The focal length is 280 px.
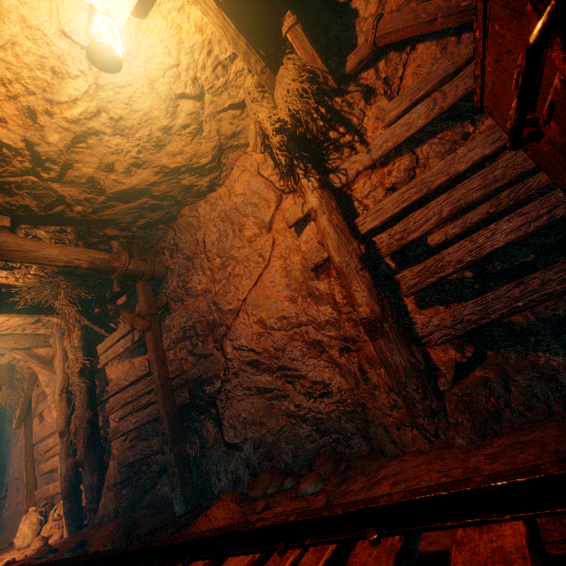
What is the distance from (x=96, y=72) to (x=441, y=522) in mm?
4421

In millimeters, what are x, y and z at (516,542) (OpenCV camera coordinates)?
(671, 744, 812)

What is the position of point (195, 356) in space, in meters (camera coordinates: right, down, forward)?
(-1.50, 1.28, 4.89)

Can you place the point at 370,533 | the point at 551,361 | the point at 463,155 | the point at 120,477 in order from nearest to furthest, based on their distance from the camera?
1. the point at 370,533
2. the point at 551,361
3. the point at 463,155
4. the point at 120,477

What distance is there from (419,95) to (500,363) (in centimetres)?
280

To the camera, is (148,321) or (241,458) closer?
(241,458)

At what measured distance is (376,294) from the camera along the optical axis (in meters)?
2.75

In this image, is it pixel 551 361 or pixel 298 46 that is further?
pixel 298 46

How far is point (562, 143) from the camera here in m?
0.92

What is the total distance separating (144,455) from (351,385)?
158 inches

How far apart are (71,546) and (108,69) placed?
5.86m

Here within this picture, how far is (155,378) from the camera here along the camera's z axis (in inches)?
181

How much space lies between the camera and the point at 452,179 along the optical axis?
9.09 ft

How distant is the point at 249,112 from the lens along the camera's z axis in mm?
3639

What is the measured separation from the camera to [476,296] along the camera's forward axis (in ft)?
9.18

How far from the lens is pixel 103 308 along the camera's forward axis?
5547 mm

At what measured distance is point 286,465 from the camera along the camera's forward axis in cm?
371

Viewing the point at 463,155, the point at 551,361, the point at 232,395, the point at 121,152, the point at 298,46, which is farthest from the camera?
the point at 232,395

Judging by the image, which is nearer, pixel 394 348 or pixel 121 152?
pixel 394 348

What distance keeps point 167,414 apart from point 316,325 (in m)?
2.74

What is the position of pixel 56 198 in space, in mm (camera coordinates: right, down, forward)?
(-3125, -1163, 3898)

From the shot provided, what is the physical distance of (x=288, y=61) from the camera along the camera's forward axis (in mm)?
3166

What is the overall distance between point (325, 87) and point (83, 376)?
6.94 m
